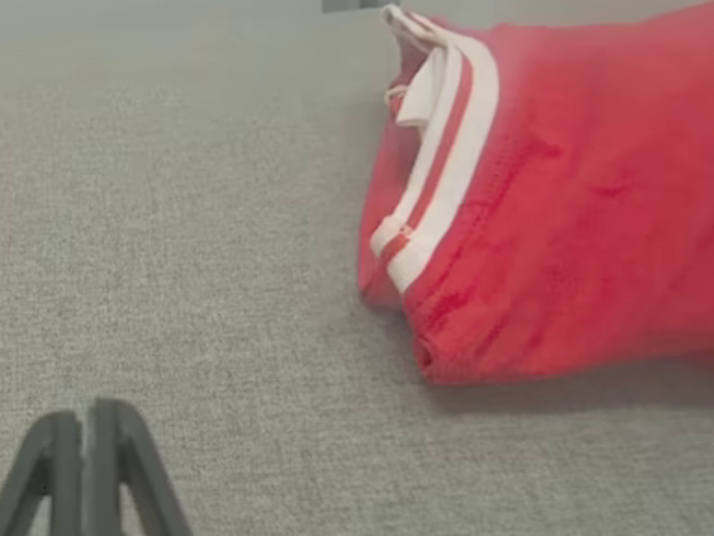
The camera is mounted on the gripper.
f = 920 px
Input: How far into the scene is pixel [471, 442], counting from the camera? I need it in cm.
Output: 23.8 centimeters
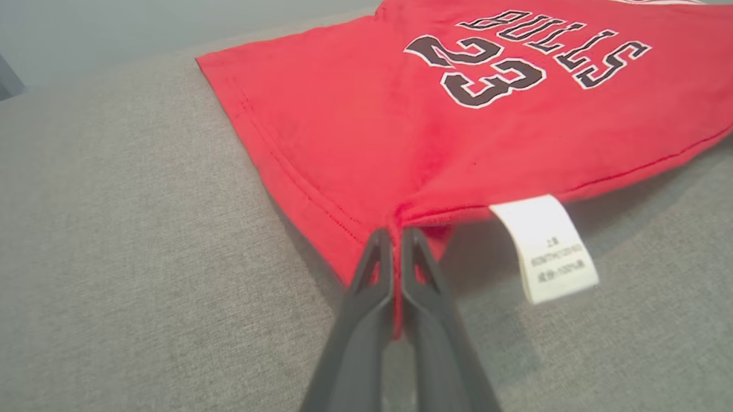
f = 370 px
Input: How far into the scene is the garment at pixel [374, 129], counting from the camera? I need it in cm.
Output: 21.8 centimeters
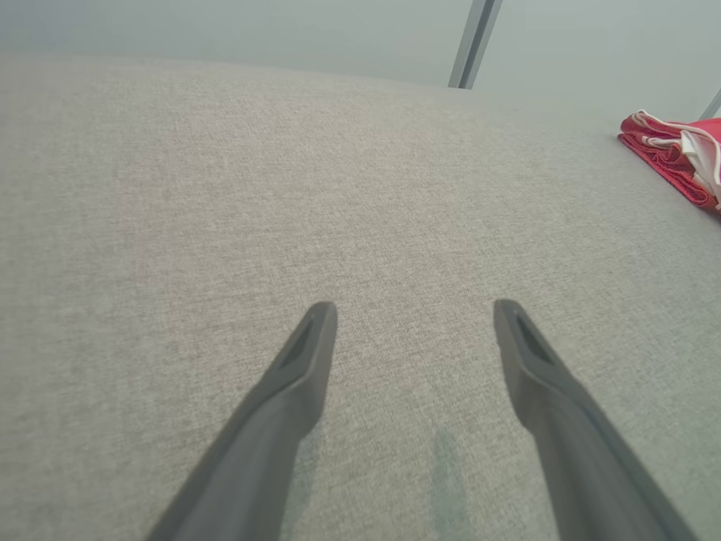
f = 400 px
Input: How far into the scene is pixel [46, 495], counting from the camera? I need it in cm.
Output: 10.8 centimeters
